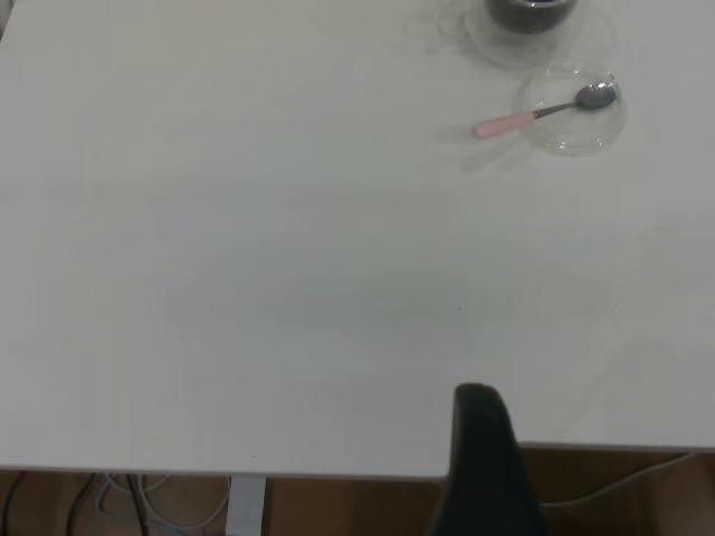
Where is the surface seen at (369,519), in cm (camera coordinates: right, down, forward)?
(0.7, 45.9, 129.3)

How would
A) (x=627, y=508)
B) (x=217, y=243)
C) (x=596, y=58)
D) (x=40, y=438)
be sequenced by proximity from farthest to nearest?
(x=627, y=508) → (x=596, y=58) → (x=217, y=243) → (x=40, y=438)

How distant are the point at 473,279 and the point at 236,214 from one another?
192 millimetres

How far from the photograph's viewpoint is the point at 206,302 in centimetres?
51.2

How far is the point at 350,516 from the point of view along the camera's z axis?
129.6 centimetres

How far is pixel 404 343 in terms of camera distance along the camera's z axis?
19.46 inches

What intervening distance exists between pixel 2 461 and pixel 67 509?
106.7 centimetres

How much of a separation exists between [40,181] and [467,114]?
35.3 centimetres

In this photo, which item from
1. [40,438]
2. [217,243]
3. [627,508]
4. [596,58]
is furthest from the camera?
[627,508]

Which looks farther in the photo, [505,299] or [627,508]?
[627,508]

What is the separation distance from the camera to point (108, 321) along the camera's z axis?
508 mm

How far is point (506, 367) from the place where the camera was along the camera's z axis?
1.591 ft

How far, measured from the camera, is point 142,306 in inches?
20.17

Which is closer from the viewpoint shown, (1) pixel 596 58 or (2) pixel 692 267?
(2) pixel 692 267

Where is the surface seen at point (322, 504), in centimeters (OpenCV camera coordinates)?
(-8.2, 43.5, 130.8)

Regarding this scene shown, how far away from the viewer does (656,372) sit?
0.480 m

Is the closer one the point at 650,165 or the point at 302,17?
the point at 650,165

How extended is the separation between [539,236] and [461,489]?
1.495ft

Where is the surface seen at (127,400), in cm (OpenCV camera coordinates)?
(-16.6, 8.7, 48.3)

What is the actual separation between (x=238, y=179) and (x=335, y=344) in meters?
0.163

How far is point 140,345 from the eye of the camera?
500 millimetres

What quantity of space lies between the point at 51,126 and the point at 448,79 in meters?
0.338

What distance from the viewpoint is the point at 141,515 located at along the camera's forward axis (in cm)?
139.7
